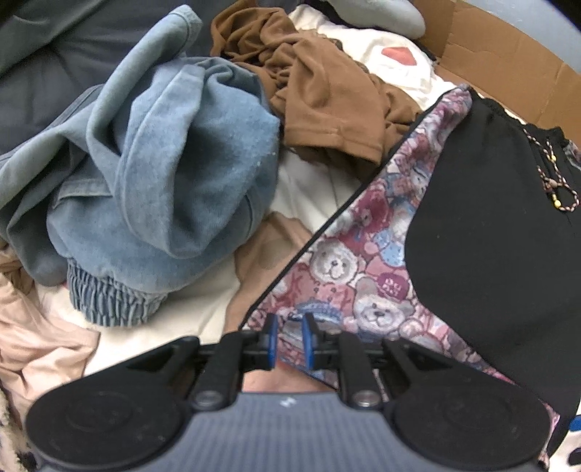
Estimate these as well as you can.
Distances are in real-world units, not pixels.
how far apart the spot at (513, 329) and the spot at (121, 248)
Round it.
about 0.33m
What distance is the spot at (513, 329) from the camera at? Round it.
about 0.18m
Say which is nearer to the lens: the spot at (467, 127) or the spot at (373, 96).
the spot at (373, 96)
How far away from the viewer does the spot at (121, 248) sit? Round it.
about 0.15m
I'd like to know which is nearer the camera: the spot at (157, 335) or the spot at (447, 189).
the spot at (157, 335)
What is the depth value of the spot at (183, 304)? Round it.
about 0.18m
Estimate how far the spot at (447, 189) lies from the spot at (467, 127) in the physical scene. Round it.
about 0.14m
